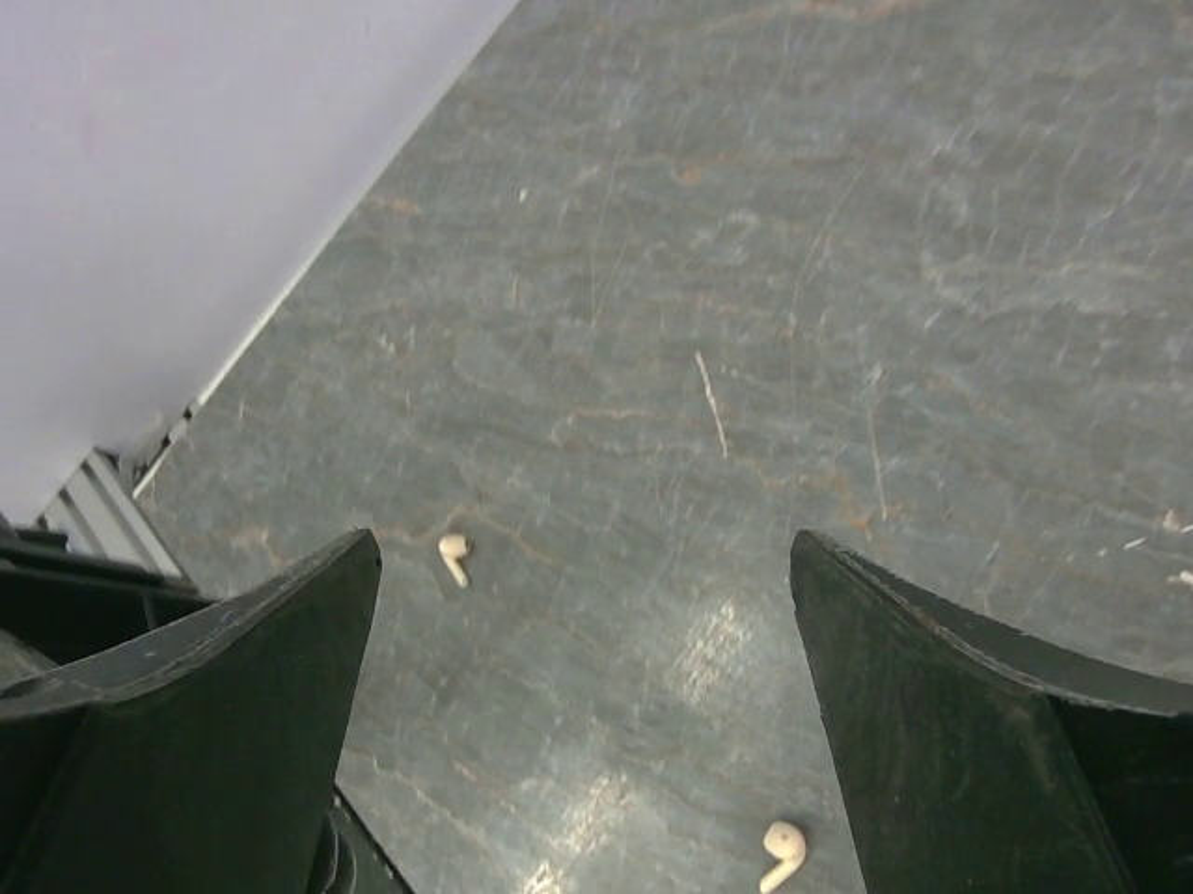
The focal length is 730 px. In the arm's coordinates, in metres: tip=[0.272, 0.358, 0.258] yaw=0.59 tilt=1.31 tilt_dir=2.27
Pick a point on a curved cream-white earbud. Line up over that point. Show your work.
Curved cream-white earbud: pixel (453, 544)
Spot straight below the gripper: (779, 680)
Gap right in the image: about -0.183 m
Gap up in the image: about 0.089 m
Image right, in the arm's axes = (cos(yaw), sin(yaw)) = (cos(0.59), sin(0.59)) = (0.831, 0.556)
Image up, in the arm's axes = (-sin(yaw), cos(yaw)) = (-0.556, 0.831)
Move = gap right * image right + gap up * image up = -0.183 * (0.831, 0.556) + 0.089 * (-0.556, 0.831) = (-0.202, -0.028) m
Goal = tip + move = (0.272, 0.358) + (-0.202, -0.028) = (0.070, 0.330) m
Length of the move = sqrt((-0.202)^2 + (-0.028)^2) = 0.204 m
Lined up to begin with (within 0.02 m)? 0.204 >= 0.02, so no
